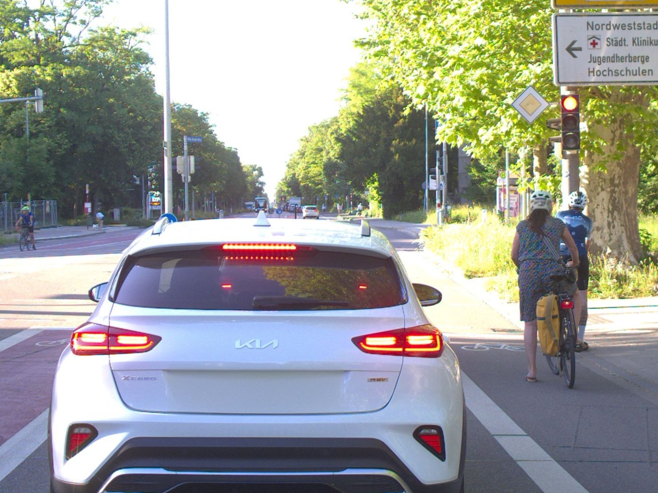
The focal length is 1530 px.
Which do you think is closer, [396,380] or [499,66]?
[396,380]

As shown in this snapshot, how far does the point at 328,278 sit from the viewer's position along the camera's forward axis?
6.47 m

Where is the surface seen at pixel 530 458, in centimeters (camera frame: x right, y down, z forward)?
(127, 133, 960)

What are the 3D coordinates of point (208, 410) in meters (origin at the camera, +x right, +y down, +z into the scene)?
(-0.48, 0.65, 6.11)

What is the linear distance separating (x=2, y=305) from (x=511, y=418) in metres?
13.3

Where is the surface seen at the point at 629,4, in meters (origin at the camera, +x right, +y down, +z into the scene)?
(4.37, -3.51, 22.20)

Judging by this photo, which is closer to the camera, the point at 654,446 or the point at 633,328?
the point at 654,446

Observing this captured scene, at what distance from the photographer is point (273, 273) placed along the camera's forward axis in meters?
6.51

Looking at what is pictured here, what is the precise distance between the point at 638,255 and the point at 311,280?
65.3 ft

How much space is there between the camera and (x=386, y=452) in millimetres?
6098

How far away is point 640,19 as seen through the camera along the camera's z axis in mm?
22203

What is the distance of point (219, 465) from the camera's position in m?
6.19

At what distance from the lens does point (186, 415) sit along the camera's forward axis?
6126 mm

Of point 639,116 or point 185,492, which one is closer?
point 185,492

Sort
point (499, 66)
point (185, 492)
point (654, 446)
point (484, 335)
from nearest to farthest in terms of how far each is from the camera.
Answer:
point (185, 492), point (654, 446), point (484, 335), point (499, 66)

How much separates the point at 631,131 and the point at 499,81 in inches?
132

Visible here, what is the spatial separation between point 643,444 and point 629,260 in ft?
50.3

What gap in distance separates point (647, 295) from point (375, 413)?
18.8m

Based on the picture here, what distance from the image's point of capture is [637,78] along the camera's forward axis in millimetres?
22242

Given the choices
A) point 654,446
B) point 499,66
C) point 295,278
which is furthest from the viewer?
point 499,66

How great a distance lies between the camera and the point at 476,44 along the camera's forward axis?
2692 centimetres

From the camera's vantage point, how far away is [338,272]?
654cm

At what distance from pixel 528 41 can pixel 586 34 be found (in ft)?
6.38
